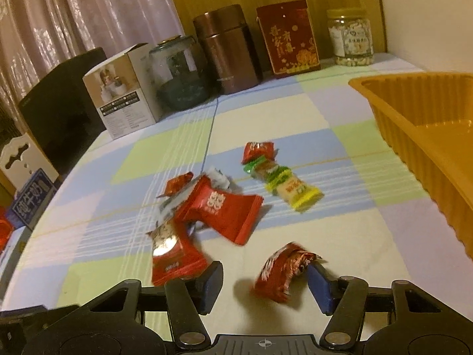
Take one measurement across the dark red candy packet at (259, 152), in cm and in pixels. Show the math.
Real size ≈ 3.5 cm
Opposite edges: (243, 153), (273, 152)
Size in the image = √((273 − 243)² + (153 − 152)²) = 30 px
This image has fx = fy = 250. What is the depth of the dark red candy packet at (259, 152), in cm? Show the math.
Depth = focal length × real size ÷ size in the image = 250 × 3.5 ÷ 30 = 29.2 cm
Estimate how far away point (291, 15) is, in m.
0.387
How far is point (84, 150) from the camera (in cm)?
71.0
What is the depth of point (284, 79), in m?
0.478
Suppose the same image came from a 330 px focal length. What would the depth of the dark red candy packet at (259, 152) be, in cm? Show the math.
Depth = focal length × real size ÷ size in the image = 330 × 3.5 ÷ 30 = 38.5 cm
